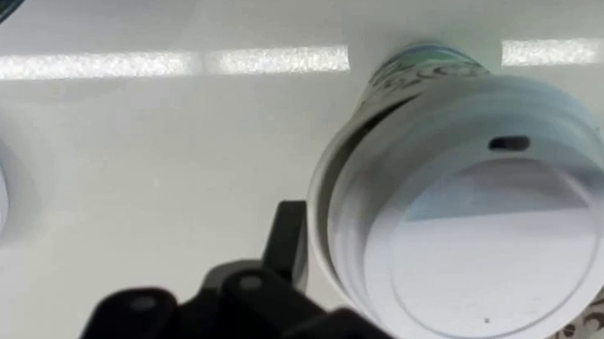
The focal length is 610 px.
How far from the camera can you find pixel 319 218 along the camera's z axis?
0.171 m

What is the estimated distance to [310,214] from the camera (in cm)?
16.8

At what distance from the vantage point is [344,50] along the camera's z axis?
0.276 m

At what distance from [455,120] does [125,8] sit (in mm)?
188

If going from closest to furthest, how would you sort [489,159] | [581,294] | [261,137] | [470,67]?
[489,159] < [581,294] < [470,67] < [261,137]

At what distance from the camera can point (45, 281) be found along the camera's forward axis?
35.3cm

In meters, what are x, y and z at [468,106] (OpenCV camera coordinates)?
(0.042, -0.016, 0.149)

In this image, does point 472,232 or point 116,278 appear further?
point 116,278

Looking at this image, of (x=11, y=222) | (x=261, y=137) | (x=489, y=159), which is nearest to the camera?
(x=489, y=159)

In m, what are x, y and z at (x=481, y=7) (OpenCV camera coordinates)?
(0.079, -0.072, 0.259)

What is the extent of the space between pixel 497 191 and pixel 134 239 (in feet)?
0.764

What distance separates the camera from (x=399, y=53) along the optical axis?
10.75 inches

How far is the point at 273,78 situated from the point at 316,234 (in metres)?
0.130

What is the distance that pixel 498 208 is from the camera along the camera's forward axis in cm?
15.0

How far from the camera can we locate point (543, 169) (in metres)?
0.145

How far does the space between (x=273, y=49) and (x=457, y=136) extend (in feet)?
0.496

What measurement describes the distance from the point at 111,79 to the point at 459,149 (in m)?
0.202

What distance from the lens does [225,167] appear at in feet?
1.012

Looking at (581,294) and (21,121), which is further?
(21,121)

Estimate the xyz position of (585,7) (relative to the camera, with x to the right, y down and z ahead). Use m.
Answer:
(0.124, -0.071, 0.253)

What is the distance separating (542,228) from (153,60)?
0.200 metres

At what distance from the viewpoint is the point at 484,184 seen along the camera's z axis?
147 mm

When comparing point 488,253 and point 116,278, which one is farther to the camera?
point 116,278
